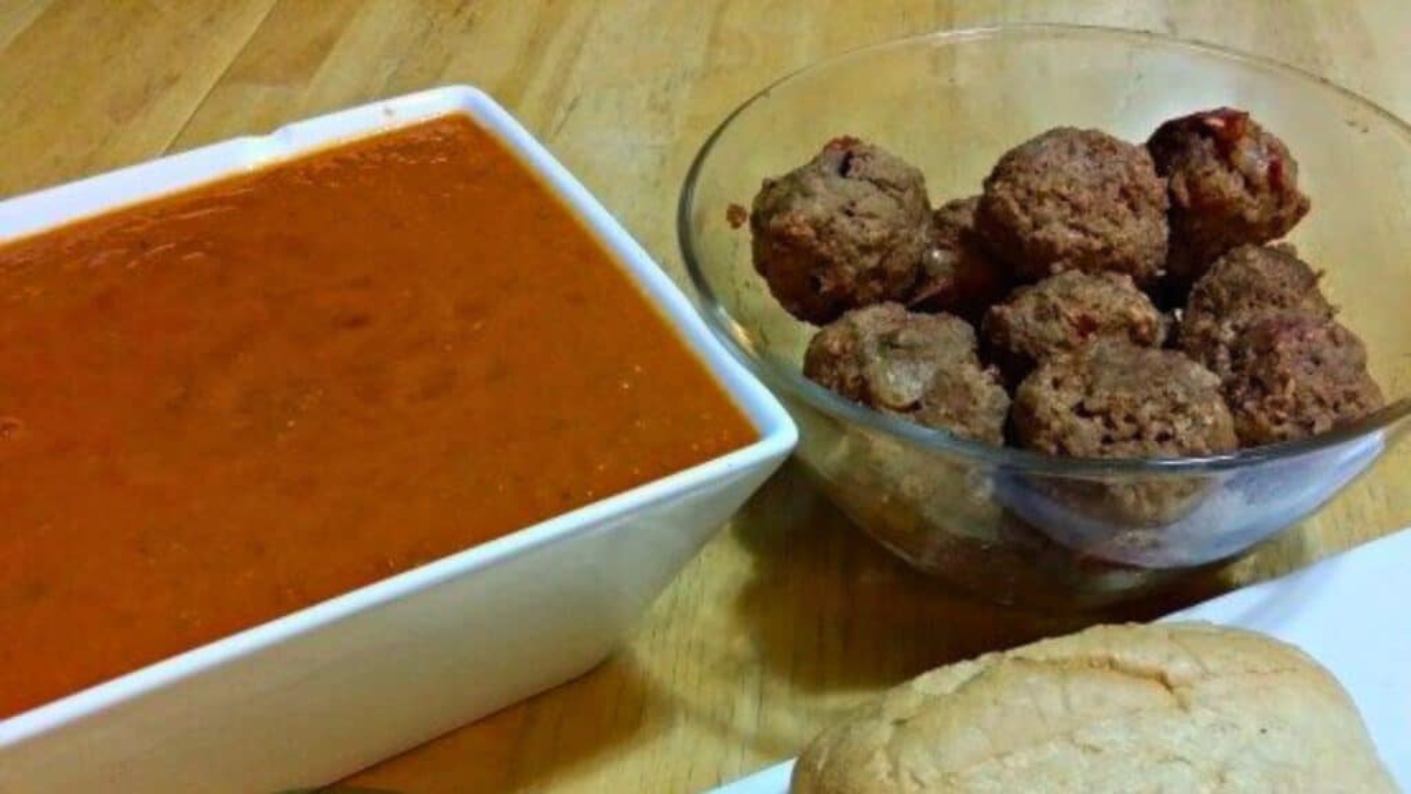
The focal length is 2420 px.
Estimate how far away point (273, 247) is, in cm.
55.6
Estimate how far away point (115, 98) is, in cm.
71.8
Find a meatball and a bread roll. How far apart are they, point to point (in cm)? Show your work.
Meatball: pixel (1123, 404), depth ≈ 49.5 cm
Bread roll: pixel (1109, 721), depth ≈ 45.3 cm
Gap in the image plane ≈ 6.0 cm
Depth gap = 49.5 - 45.3 = 4.2 cm
Distance = sqrt(gap in the image plane^2 + depth gap^2) = sqrt(6.0^2 + 4.2^2) = 7.3 cm
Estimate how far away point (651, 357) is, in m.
0.518
